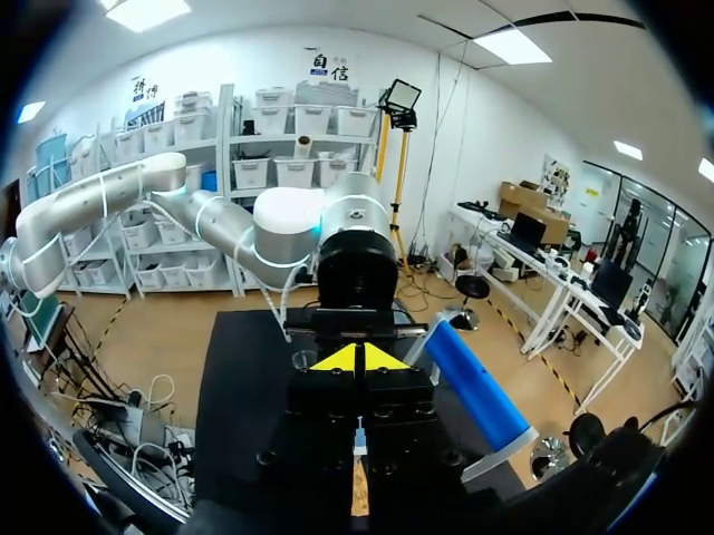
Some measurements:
Input: Give me the range from the camera to the surface at (385, 332).
Output: around 20 centimeters
Input: Give me the range from the camera to the surface at (532, 349).
Output: around 159 centimeters
Input: Give me the range from the camera to the surface at (433, 205).
Output: around 268 centimeters
